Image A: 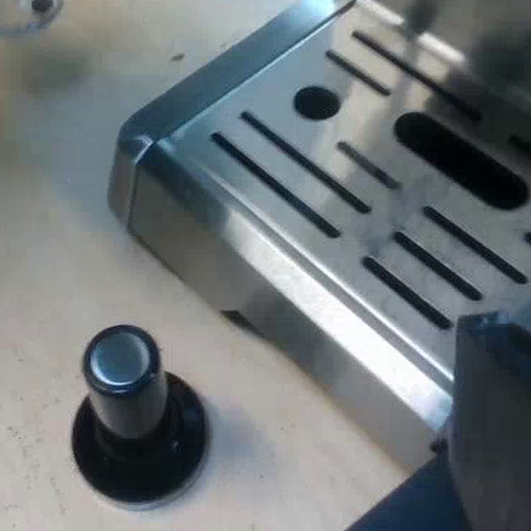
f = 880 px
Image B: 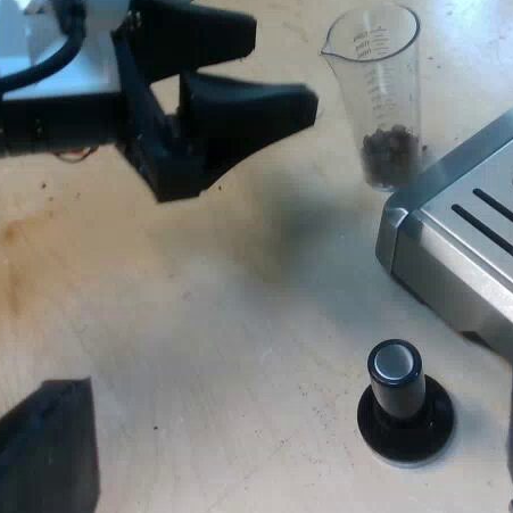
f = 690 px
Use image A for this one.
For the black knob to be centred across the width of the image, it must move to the right.
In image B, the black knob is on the right.
